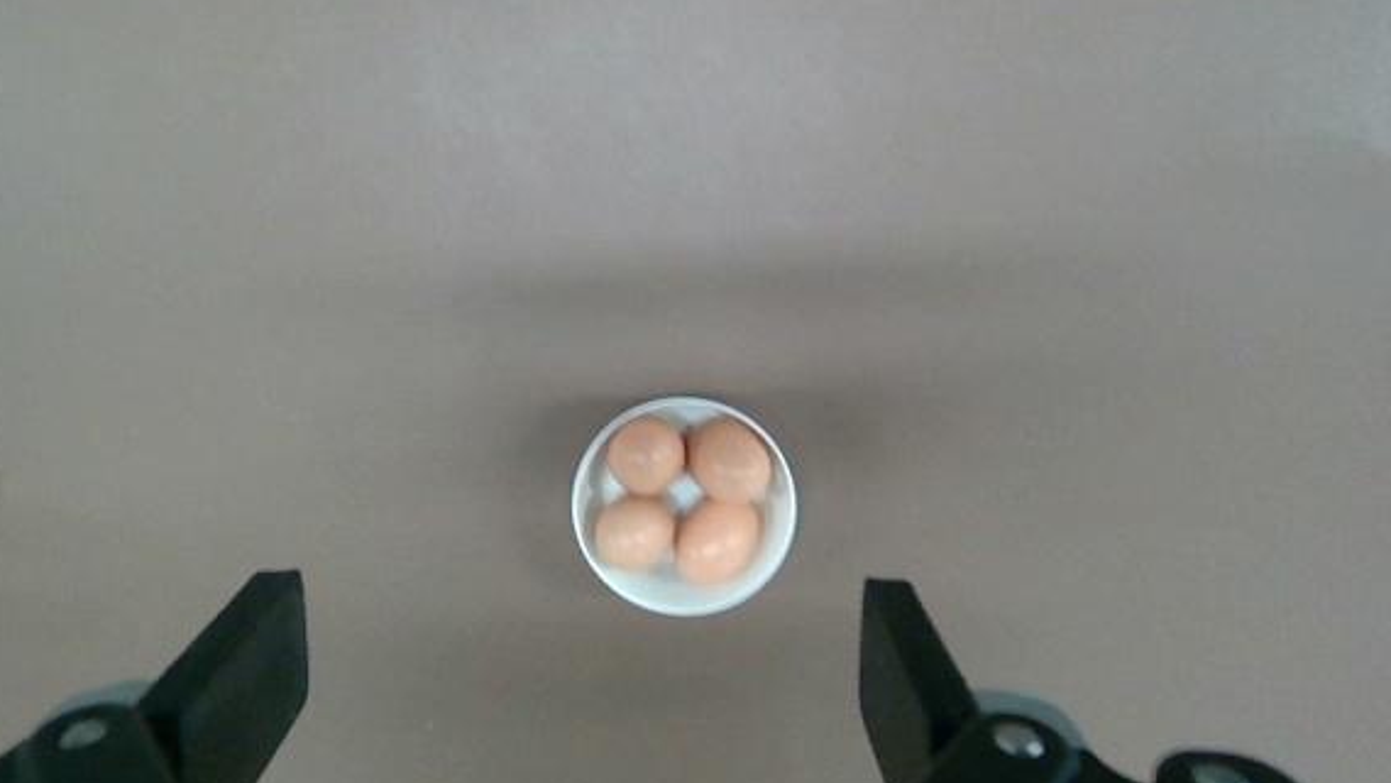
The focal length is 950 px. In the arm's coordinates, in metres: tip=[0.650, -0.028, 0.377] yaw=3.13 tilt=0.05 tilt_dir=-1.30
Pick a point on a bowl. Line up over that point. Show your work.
Bowl: pixel (683, 507)
Going straight down, the gripper lands at: (638, 313)
Error right in the picture ≈ 0.024 m
Error up in the picture ≈ -0.109 m
Picture right, in the arm's axes = (cos(yaw), sin(yaw)) = (cos(3.13), sin(3.13)) = (-1.000, 0.012)
Picture up, in the arm's axes = (-sin(yaw), cos(yaw)) = (-0.012, -1.000)
Move = error right × picture right + error up × picture up = 0.024 × (-1.000, 0.012) + (-0.109) × (-0.012, -1.000) = (-0.023, 0.109) m
Target = tip + move = (0.650, -0.028) + (-0.023, 0.109) = (0.627, 0.081) m
Distance to move = √((-0.023)² + 0.109²) = 0.111 m
Lined up to begin with (within 0.02 m)? 0.111 ≥ 0.02, so no
